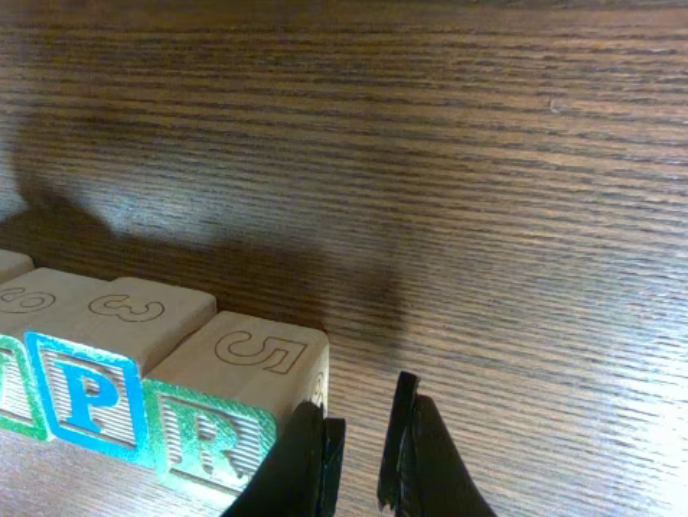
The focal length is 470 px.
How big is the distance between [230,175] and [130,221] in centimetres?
3.3

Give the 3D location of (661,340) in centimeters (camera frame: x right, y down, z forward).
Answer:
(6.1, 1.6, 9.1)

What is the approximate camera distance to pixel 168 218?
0.115m

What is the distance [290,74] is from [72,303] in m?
0.075

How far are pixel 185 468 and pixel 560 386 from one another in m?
0.082

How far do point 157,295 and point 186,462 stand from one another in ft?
0.135

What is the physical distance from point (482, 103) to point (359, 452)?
9.1 cm

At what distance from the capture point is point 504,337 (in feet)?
0.327

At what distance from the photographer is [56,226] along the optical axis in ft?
0.417

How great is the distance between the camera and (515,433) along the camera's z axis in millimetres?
108

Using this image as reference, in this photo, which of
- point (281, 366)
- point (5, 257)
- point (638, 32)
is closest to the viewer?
point (638, 32)

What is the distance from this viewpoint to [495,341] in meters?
0.101

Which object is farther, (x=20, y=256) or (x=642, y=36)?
(x=20, y=256)

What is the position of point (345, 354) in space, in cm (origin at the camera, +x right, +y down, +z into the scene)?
(0.0, 2.3, 11.4)

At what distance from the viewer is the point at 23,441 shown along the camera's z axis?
173 millimetres

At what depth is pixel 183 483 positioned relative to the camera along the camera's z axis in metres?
0.100

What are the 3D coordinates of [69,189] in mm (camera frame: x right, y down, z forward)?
(-72, -18, 121)

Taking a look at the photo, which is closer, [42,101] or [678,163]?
[678,163]

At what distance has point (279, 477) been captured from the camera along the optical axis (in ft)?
0.206

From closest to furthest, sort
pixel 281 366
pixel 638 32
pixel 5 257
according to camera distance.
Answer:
pixel 638 32 < pixel 281 366 < pixel 5 257

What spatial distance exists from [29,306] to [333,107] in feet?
0.282

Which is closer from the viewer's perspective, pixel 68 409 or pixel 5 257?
pixel 68 409

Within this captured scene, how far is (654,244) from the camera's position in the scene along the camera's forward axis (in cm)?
8.5
